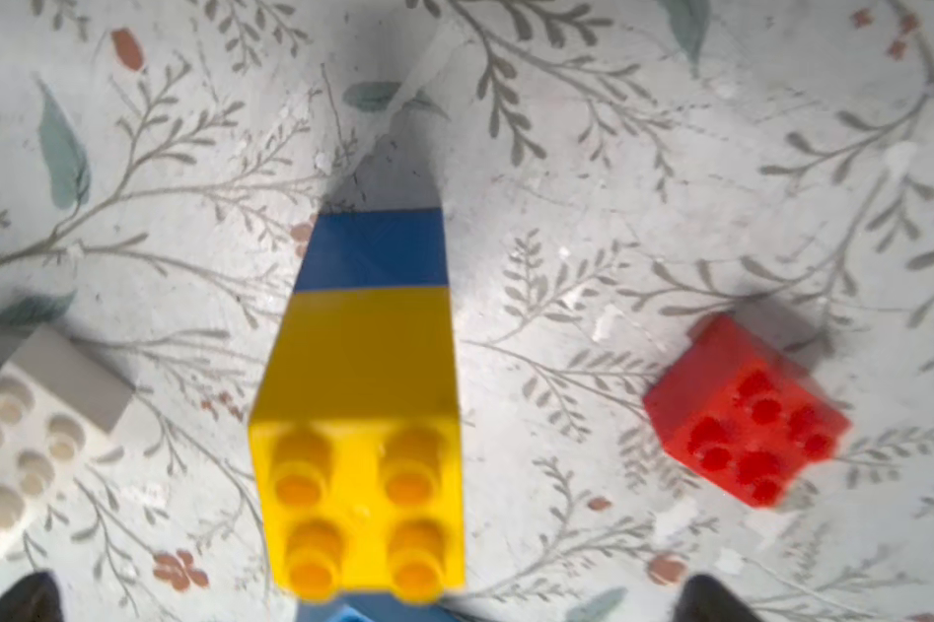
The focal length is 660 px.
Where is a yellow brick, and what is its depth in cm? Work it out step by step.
Location: (355, 410)
Edges: (251, 451), (458, 443)
Span in the image = √((458 - 251)² + (451 - 443)²) = 207 px
Real span ≈ 3.1 cm
Depth = focal length × real span / span in the image = 660 × 3.1 / 207 = 9.9 cm
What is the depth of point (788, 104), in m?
0.150
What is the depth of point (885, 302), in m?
0.166
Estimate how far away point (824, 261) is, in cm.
16.4
